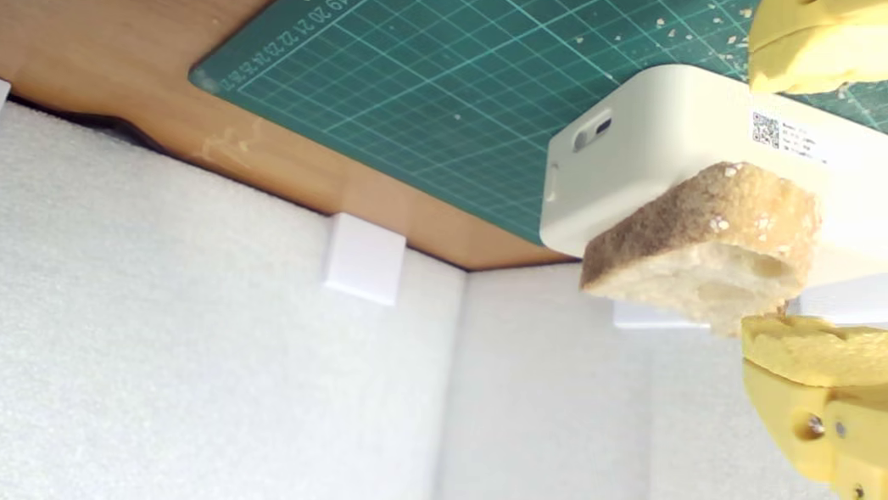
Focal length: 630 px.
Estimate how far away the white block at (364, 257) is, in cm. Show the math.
Real size ≈ 6.5 cm
Edges: (358, 296), (370, 223)
Size in pixels = √((370 − 358)² + (296 − 223)²) = 74 px
Distance from the camera = focal length × real size ÷ size in pixels = 630 × 6.5 ÷ 74 = 55.3 cm
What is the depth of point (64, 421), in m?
0.410
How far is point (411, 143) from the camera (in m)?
0.395
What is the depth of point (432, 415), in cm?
58.6
